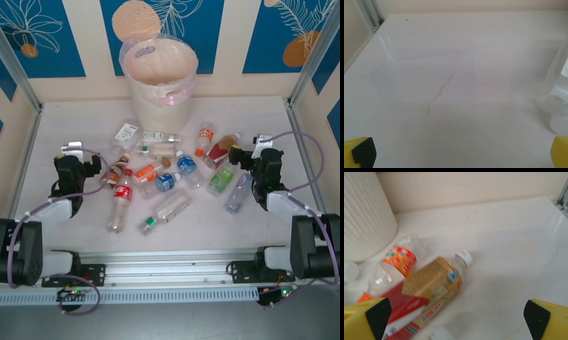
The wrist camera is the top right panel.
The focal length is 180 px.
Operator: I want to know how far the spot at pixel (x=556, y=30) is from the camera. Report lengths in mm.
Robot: 347 mm.
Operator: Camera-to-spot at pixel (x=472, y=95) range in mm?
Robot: 265 mm.
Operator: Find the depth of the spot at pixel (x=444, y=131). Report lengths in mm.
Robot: 232 mm.
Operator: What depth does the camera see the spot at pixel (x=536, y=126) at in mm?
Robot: 222 mm.
